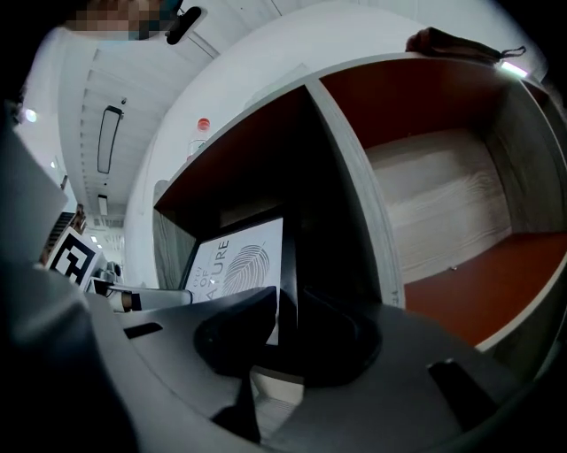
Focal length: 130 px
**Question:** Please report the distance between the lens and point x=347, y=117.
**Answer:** Approximately 113 millimeters

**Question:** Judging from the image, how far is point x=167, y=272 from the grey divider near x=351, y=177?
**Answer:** Approximately 303 millimeters

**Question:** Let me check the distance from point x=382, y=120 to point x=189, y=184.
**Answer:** Approximately 272 millimeters

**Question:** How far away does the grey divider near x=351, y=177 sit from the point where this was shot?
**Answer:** Approximately 63 millimeters

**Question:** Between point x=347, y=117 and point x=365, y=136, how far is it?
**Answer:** Approximately 56 millimeters

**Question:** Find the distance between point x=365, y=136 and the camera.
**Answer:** Approximately 148 millimeters

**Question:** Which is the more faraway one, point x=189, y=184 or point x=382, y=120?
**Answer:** Point x=189, y=184

